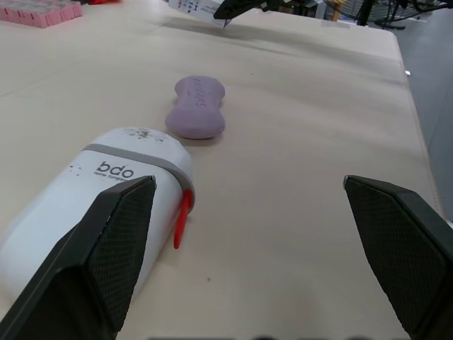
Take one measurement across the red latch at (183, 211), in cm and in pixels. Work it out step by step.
Physical size ≈ 3.2 cm
Opposite edges: (174, 248), (189, 190)
Size in pixels = √((189 − 174)² + (248 − 190)²) = 60 px
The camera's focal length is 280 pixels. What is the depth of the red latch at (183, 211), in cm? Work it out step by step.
Depth = focal length × physical size / size in pixels = 280 × 3.2 / 60 = 14.9 cm
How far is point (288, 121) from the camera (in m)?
0.251
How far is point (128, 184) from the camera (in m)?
0.083
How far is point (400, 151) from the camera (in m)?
0.229
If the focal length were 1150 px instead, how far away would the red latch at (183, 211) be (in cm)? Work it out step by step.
Depth = focal length × physical size / size in pixels = 1150 × 3.2 / 60 = 61.3 cm
